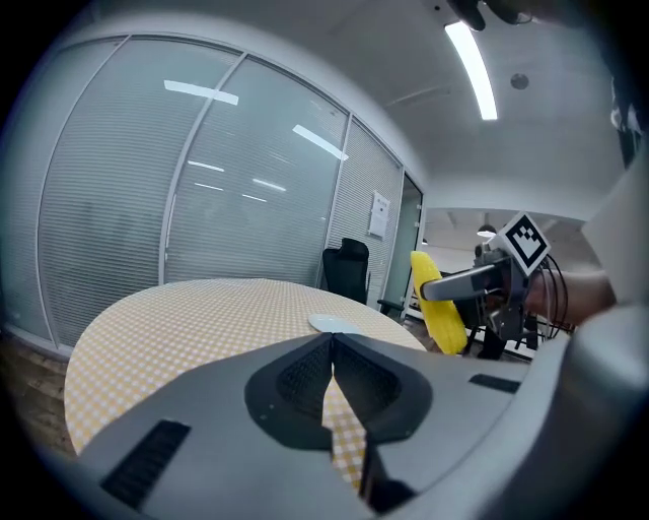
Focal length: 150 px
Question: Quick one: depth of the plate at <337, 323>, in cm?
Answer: Estimated at 49.0 cm.

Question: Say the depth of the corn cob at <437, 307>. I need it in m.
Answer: 0.175 m or so.

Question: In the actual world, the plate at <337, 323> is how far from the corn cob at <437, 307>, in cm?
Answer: Estimated: 36.7 cm.

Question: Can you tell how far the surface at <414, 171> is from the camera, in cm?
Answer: Close to 206.8 cm.

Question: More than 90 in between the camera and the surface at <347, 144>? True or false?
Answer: false

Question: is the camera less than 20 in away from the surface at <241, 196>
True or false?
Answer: false

